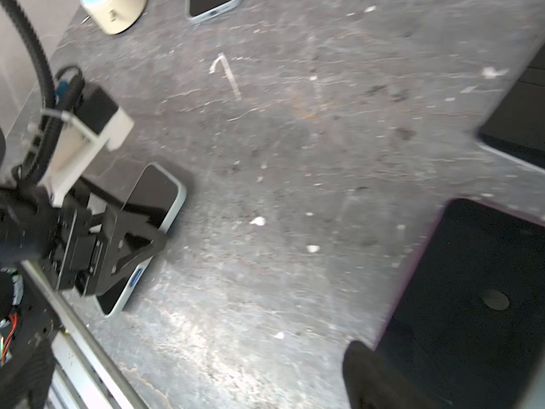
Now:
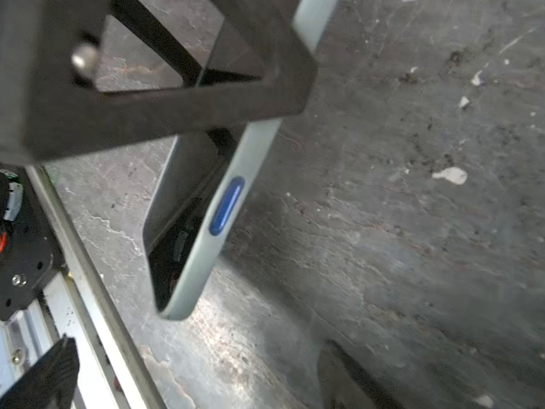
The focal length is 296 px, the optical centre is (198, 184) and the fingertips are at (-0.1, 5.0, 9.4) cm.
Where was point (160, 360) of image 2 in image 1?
[131, 368]
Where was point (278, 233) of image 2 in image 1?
[183, 272]
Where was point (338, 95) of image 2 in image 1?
[203, 182]
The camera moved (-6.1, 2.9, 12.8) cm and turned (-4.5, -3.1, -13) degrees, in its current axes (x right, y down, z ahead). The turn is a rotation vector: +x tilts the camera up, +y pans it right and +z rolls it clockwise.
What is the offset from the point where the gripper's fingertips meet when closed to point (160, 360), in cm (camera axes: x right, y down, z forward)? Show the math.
In image 1: (131, 368)
Lens distortion: small, but non-square pixels can throw off triangulation
Depth ≈ 18.2 cm
Right of the camera ≈ -2.3 cm
Down from the camera ≈ 10.2 cm
From the fingertips = (right, down, depth) - fingertips = (-2.3, 10.2, 18.2) - (-0.1, 5.0, 9.4) = (-2.2, 5.2, 8.8) cm
Between the fingers? no
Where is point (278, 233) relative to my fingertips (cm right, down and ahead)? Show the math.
In image 1: (183, 272)
Lens distortion: small
Corrected for the turn = (183, 272) rotated by (4.5, 3.1, 13) degrees = (183, 244)
Disparity in x = 183 - 278 = -95 px
Pixels from centre = 183 - 198 = -15 px
Depth = (focal length · move right - pixels from centre · move ahead) / disparity = (296 · (-6.1) - (-15) · 12.8) / (-95) = (-1805.6 - (-192)) / (-95) = -1613.6 / (-95) = 17.0 cm
Right of the camera ≈ 4.6 cm
Down from the camera ≈ 2.6 cm
From the fingertips = (right, down, depth) - fingertips = (4.6, 2.6, 17.0) - (-0.1, 5.0, 9.4) = (4.7, -2.4, 7.6) cm
Between the fingers? no
